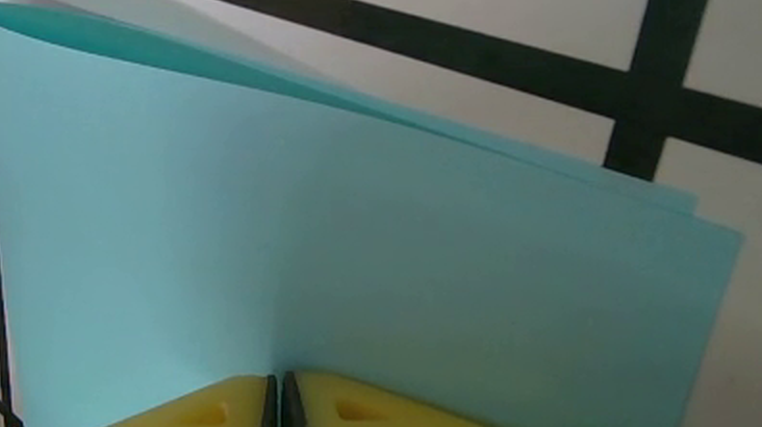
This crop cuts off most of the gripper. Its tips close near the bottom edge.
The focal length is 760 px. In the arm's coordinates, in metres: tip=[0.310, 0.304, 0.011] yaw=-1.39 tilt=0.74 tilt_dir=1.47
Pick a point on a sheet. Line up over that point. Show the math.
Sheet: pixel (308, 220)
Going straight down, the gripper lands at: (293, 406)
Gap right in the picture ≈ 0.005 m
Gap up in the picture ≈ 0.027 m
Picture right, in the arm's axes = (cos(yaw), sin(yaw)) = (cos(-1.39), sin(-1.39)) = (0.180, -0.984)
Picture up, in the arm's axes = (-sin(yaw), cos(yaw)) = (0.984, 0.180)
Move = gap right · picture right + gap up · picture up = 0.005 · (0.180, -0.984) + 0.027 · (0.984, 0.180) = (0.027, 0.000) m
Target = tip + move = (0.310, 0.304) + (0.027, 0.000) = (0.337, 0.304) m
Distance to move = √(0.027² + 0.000²) = 0.027 m
Lined up to begin with (within 0.02 m)? 0.027 ≥ 0.02, so no
